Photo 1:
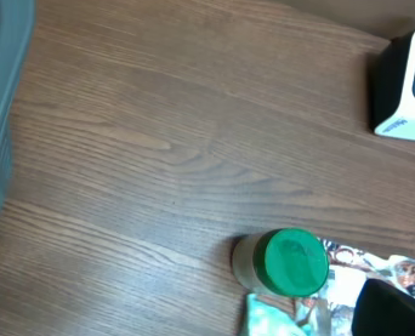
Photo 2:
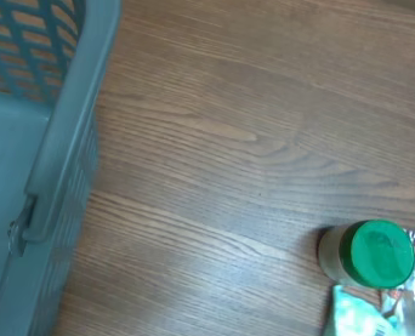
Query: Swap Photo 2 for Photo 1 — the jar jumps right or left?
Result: left
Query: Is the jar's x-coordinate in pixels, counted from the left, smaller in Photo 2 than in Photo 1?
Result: no
